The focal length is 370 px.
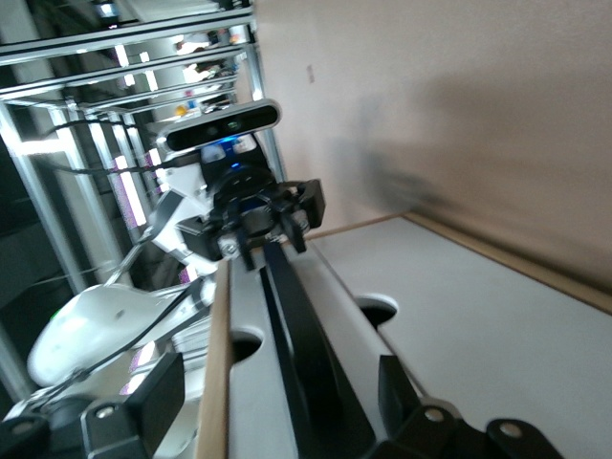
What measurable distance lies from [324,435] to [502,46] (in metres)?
0.226

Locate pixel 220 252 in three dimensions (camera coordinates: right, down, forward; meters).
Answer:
(-0.079, 0.020, 0.334)

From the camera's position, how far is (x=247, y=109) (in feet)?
1.095

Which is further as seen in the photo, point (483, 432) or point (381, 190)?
point (381, 190)

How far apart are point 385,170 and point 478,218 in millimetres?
170

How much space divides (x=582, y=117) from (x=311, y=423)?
0.610 ft

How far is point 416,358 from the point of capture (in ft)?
0.556

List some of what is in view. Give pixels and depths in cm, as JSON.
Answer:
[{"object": "bar", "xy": [297, 336], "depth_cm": 14.7}]

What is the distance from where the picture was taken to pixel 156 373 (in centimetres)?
13.1

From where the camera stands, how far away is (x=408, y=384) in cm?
12.6

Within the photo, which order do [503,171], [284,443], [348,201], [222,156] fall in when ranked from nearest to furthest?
1. [284,443]
2. [503,171]
3. [222,156]
4. [348,201]

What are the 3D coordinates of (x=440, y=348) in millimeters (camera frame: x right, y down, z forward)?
(62, 55, 173)

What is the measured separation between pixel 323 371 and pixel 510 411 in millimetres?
70

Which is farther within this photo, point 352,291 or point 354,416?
point 352,291

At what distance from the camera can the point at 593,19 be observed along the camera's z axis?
162mm

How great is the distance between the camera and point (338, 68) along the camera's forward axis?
0.504m

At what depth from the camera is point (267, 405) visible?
155 millimetres

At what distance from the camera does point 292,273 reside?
0.208 meters
